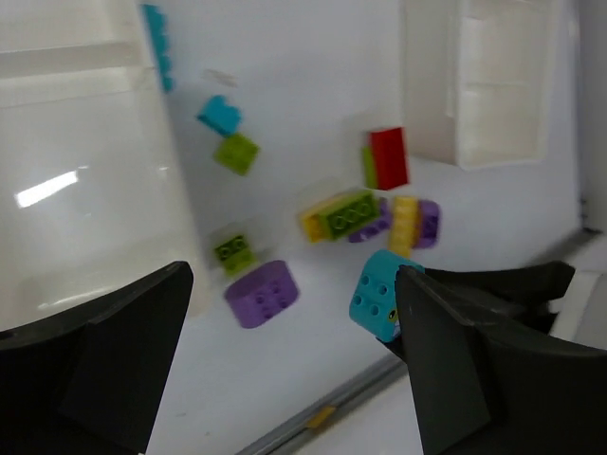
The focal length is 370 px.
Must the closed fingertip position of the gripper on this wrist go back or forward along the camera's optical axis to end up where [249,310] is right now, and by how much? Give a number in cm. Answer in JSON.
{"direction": "forward", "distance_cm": 16.5}

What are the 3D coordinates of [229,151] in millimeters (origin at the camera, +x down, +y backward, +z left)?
(-73, -343, 69)

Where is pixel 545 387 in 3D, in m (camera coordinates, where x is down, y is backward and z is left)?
(0.023, -0.054, -0.036)

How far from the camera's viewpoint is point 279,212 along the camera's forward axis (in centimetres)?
39.9

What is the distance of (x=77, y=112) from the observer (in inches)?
11.64

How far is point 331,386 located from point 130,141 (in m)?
0.369

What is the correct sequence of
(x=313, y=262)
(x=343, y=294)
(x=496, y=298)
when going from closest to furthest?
(x=496, y=298), (x=313, y=262), (x=343, y=294)

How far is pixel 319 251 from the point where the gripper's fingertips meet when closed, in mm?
285

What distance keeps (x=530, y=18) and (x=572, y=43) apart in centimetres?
23.1

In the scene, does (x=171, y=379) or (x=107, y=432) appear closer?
(x=107, y=432)

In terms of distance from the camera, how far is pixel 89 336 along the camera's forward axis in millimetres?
82

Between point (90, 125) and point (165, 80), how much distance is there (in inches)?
2.85

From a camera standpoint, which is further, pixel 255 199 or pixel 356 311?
pixel 255 199

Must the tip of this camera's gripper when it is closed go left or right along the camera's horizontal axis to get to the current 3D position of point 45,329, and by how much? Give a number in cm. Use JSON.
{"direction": "left", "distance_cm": 5.1}

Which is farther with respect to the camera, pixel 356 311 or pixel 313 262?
pixel 313 262

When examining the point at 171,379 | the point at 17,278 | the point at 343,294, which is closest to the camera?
the point at 17,278

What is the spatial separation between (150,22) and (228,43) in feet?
0.234

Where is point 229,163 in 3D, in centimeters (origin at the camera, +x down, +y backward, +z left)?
(-6.3, -34.5, 6.8)

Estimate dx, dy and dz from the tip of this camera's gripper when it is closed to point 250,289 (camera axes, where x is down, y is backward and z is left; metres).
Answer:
(0.033, -0.166, 0.039)

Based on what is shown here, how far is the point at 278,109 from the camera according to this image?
1.243ft

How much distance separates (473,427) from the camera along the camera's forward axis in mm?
77

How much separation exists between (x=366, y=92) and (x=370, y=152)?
0.071 m

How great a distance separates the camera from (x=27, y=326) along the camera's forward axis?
0.275 ft

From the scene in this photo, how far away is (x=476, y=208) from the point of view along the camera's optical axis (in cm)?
55.7

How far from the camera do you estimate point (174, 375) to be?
0.373m

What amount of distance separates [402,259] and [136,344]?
21.5 centimetres

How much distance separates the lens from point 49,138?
0.289 meters
